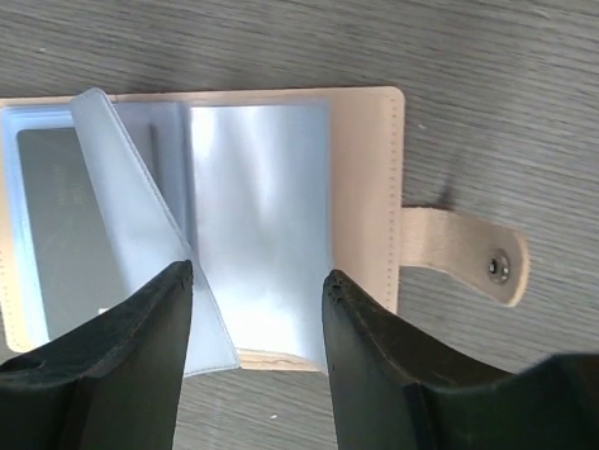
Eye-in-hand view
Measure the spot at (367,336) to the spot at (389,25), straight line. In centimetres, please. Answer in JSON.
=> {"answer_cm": 11}
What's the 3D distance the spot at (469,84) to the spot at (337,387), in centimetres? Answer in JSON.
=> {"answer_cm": 11}
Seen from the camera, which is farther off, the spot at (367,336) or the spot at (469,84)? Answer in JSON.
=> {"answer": "spot at (469,84)"}
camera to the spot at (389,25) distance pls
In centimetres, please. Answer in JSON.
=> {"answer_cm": 16}
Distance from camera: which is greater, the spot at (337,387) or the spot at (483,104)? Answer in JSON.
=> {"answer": "spot at (483,104)"}
